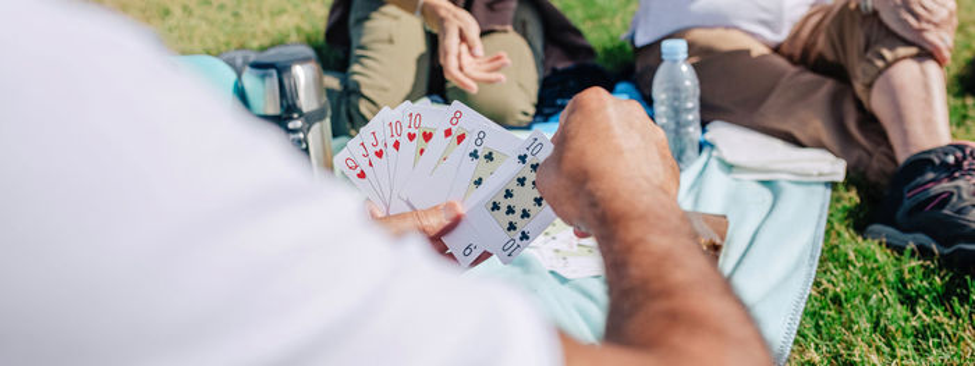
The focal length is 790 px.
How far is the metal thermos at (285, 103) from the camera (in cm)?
220.9
